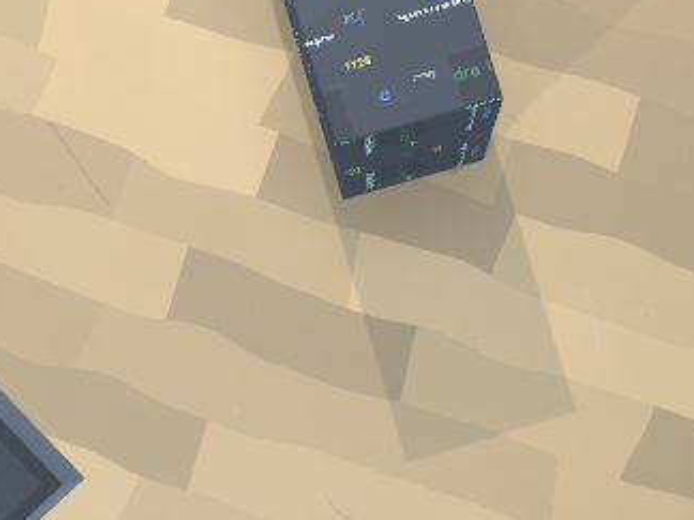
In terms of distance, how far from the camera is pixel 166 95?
62.3 cm

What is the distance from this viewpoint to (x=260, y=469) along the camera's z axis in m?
0.599

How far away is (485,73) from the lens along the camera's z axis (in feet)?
1.688

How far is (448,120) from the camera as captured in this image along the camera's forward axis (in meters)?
0.524

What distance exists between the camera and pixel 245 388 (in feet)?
1.982

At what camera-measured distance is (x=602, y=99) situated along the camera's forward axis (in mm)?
618
